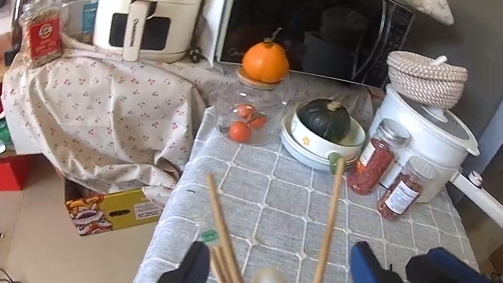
Shifting my gaze from the white cooker to the dark squash in this shot, do my eyes move right or left?
left

If the white cooker and the dark squash swapped places, would the white cooker end up farther left in the picture?
yes

